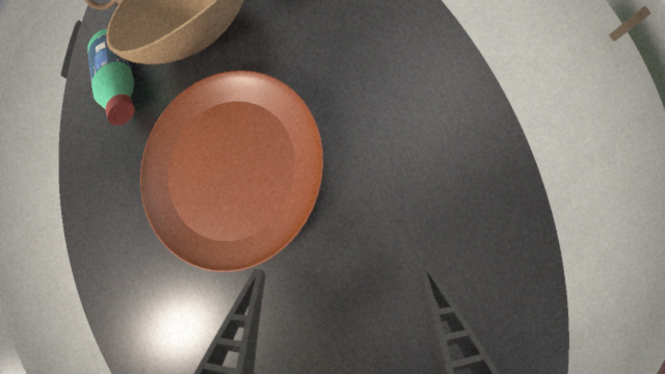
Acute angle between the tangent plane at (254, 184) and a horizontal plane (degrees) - 0°
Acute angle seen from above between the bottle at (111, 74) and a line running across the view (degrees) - 52°
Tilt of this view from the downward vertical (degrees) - 7°
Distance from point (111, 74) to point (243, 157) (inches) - 6.8 inches
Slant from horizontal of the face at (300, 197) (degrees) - 32°
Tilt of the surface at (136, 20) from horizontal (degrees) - 64°
